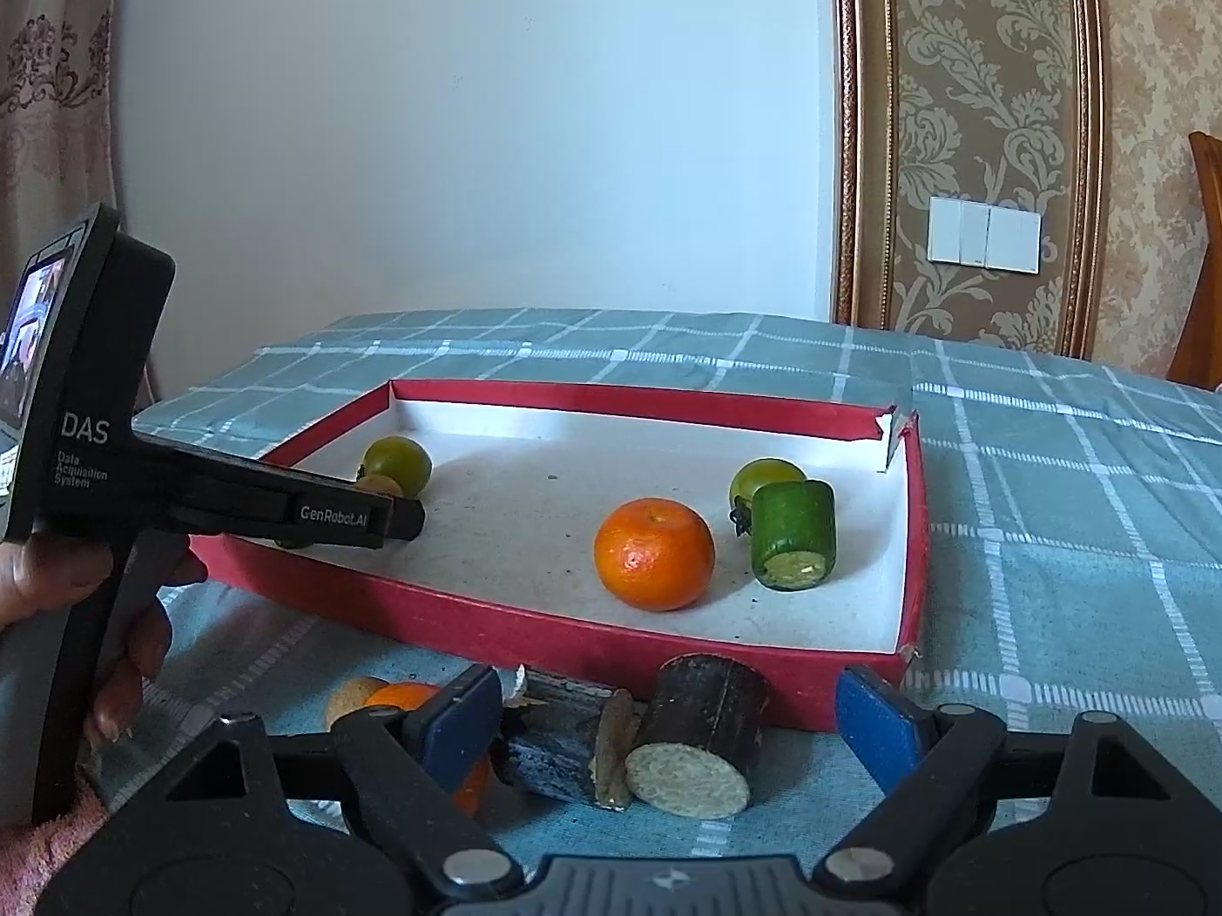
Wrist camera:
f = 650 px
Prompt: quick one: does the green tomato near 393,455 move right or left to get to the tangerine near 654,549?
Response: right

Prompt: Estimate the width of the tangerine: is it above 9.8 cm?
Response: no

